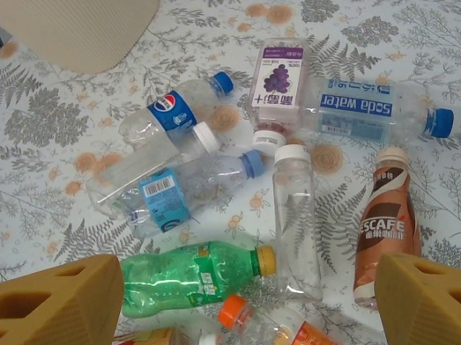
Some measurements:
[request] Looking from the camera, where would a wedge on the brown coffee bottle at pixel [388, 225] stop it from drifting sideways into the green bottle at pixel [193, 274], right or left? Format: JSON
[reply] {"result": "left"}
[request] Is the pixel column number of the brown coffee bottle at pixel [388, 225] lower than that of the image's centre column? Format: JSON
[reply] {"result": "no"}
